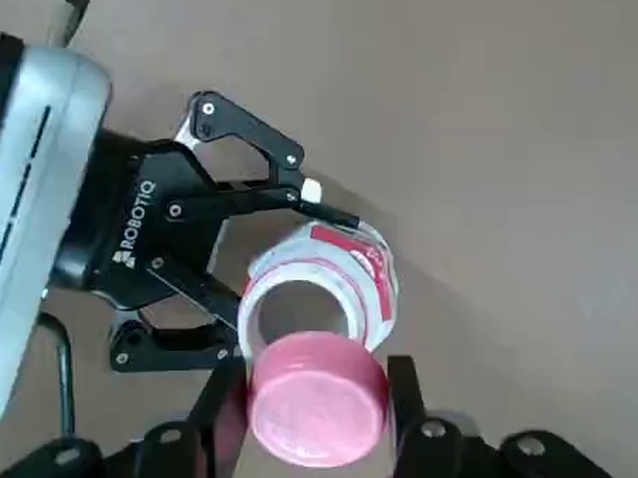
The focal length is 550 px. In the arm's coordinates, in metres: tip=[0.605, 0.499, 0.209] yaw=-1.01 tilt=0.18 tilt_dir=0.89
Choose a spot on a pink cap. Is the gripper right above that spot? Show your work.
Pink cap: at (317, 385)
Going straight down, the gripper lands at: (319, 378)
Gap right in the picture ~ 0.002 m
Gap up in the picture ~ 0.005 m
Picture right, in the arm's axes = (cos(yaw), sin(yaw)) = (cos(-1.01), sin(-1.01)) = (0.532, -0.847)
Picture up, in the arm's axes = (-sin(yaw), cos(yaw)) = (0.847, 0.532)
Move = gap right * picture right + gap up * picture up = 0.002 * (0.532, -0.847) + 0.005 * (0.847, 0.532) = (0.005, 0.001) m
New position = tip + move = (0.605, 0.499) + (0.005, 0.001) = (0.610, 0.500) m
Length of the move = sqrt(0.005**2 + 0.001**2) = 0.005 m
Lined up (within 0.02 m)? 0.005 < 0.02, so yes
